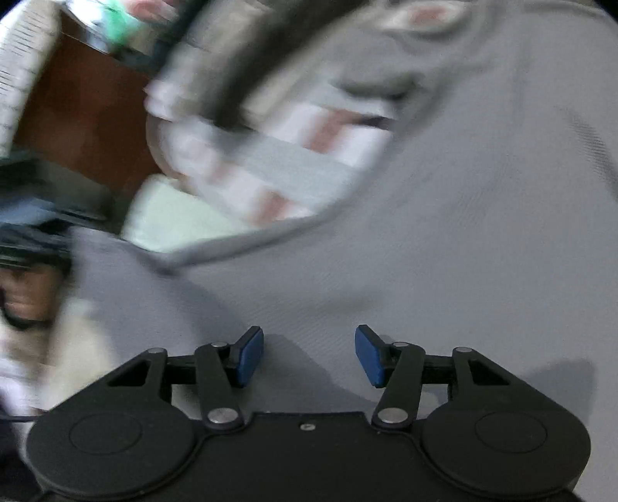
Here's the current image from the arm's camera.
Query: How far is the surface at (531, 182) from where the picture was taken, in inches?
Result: 6.1 in
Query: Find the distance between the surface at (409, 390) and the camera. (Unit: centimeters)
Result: 6.6 cm
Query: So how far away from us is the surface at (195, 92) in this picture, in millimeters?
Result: 352 mm
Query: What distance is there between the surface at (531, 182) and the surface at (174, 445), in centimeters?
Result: 23.8 cm
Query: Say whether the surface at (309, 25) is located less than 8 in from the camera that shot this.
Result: No
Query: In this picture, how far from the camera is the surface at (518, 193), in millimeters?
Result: 161 mm
